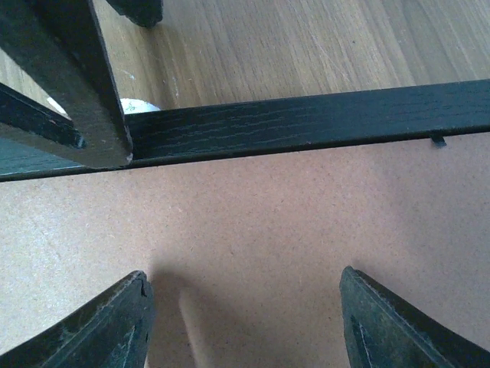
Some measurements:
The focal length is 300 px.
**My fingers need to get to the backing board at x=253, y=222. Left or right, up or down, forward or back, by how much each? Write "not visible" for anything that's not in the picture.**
right by 2 mm, up by 15 mm and forward by 15 mm

